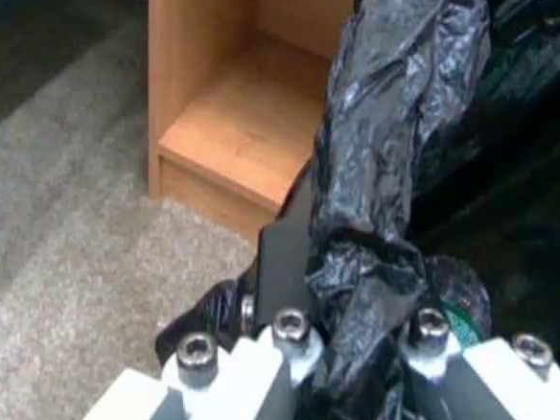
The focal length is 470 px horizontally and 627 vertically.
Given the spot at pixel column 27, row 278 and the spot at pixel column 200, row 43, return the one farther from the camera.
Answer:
spot at pixel column 200, row 43
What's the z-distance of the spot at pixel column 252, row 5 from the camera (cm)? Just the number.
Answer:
72.7
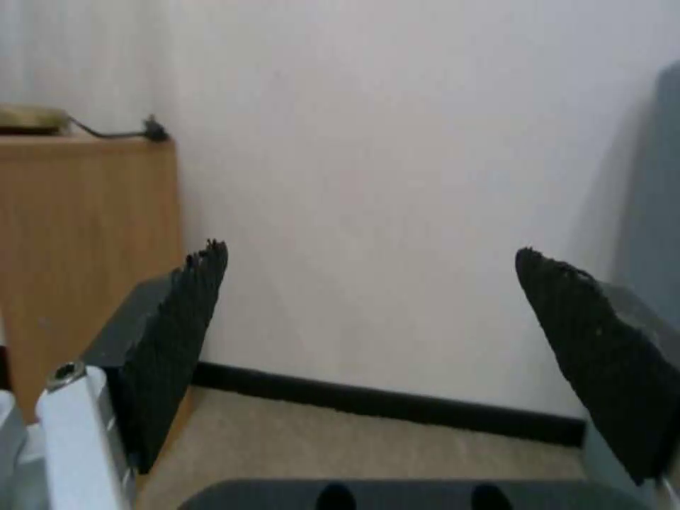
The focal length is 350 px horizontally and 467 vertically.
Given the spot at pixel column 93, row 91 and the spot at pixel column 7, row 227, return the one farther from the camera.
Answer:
spot at pixel column 93, row 91
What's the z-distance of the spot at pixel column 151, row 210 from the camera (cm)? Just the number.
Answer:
58.1
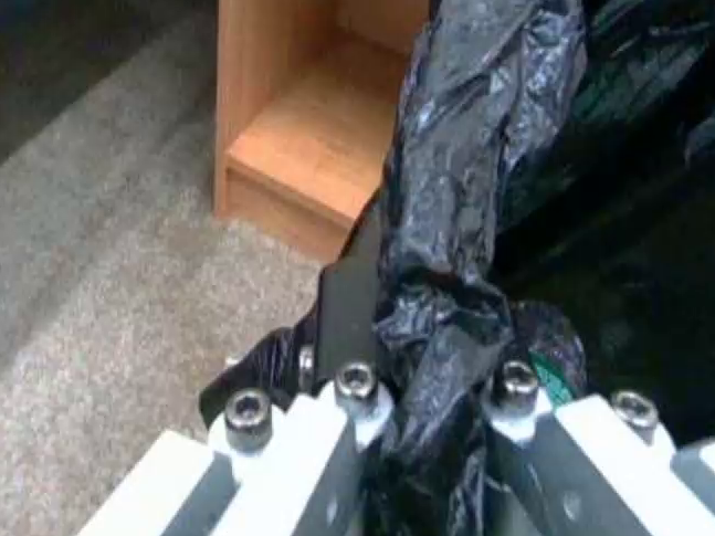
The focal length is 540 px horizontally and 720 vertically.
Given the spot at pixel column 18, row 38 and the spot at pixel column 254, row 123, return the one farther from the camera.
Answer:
spot at pixel column 18, row 38
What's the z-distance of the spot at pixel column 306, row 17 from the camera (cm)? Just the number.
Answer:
64.0
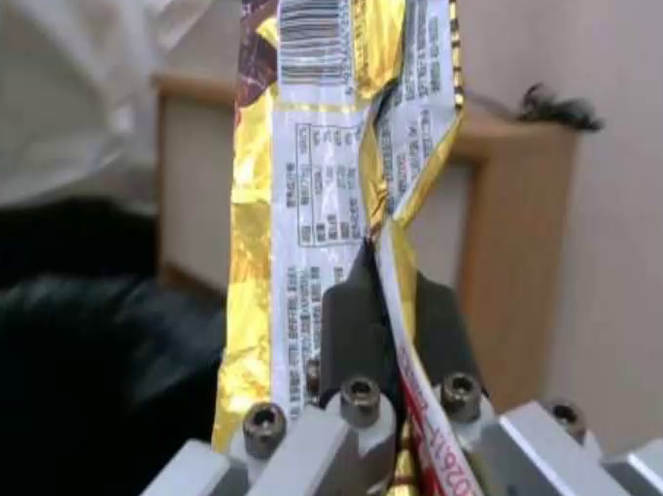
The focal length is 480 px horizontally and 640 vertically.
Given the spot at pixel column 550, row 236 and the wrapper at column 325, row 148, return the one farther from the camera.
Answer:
spot at pixel column 550, row 236
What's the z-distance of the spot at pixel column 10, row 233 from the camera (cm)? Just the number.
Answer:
54.7
